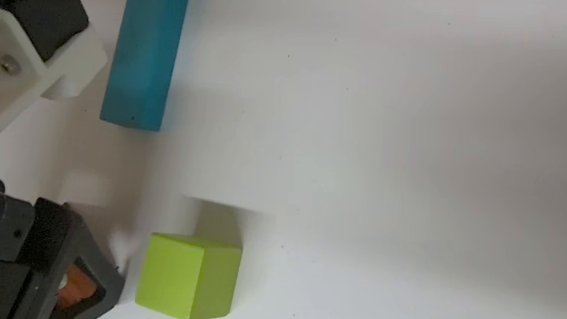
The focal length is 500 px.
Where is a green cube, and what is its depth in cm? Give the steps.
Pixel: (190, 268)
Edges: (142, 268), (234, 288)
Size in pixels = √((234 - 142)² + (288 - 268)²) = 94 px
Real size ≈ 4.1 cm
Depth = focal length × real size / size in pixels = 500 × 4.1 / 94 = 21.8 cm
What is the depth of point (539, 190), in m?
0.20
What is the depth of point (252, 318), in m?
0.23
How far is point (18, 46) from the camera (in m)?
0.19
